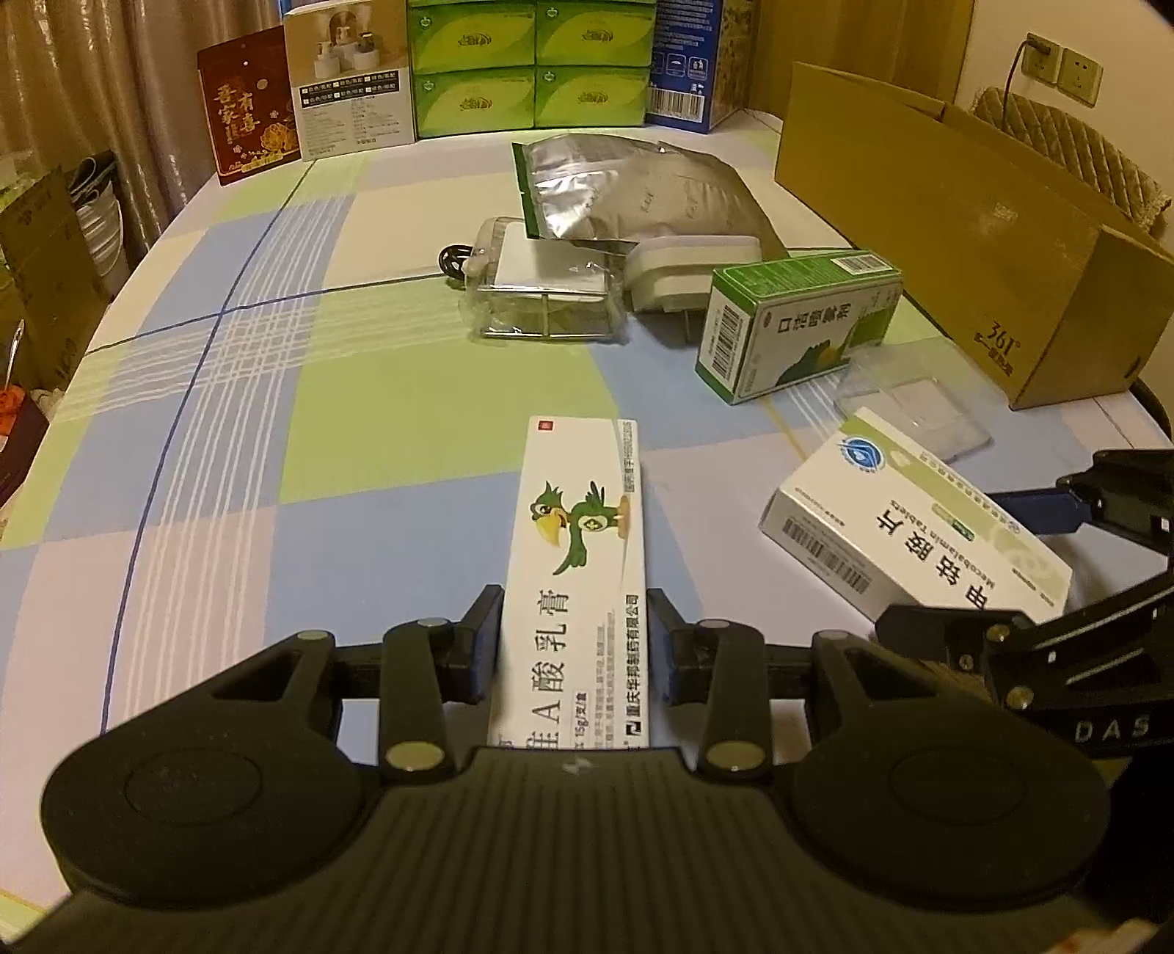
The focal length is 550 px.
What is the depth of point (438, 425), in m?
0.221
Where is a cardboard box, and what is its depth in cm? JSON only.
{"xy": [1017, 260], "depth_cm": 21.2}
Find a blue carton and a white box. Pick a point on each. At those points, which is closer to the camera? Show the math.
Blue carton: pixel (703, 48), depth ~ 45.7 cm
White box: pixel (572, 657), depth ~ 13.8 cm
Depths: 13.8 < 45.7
Closer: white box
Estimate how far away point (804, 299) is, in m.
0.206
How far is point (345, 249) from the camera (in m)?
0.325
